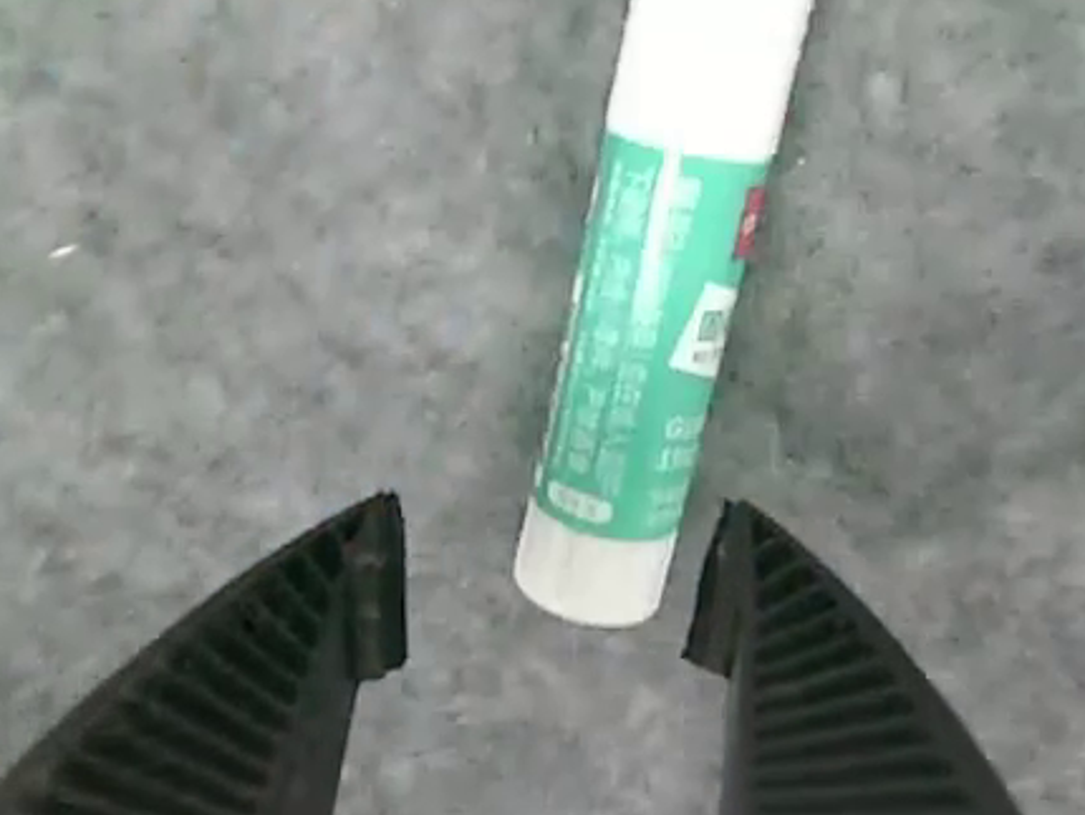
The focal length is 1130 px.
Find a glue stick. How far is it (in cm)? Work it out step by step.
Pixel: (664, 281)
Edge pixels: (577, 262), (734, 301)
Size in the image = sqrt((734 - 577)^2 + (301 - 262)^2) = 162 px
Physical size: about 2.0 cm
Depth = focal length * physical size / size in the image = 1130 * 2.0 / 162 = 14.0 cm
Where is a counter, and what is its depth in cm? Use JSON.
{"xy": [56, 129], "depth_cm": 14.1}
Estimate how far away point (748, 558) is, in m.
0.122
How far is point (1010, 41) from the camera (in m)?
0.142
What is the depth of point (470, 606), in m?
0.165
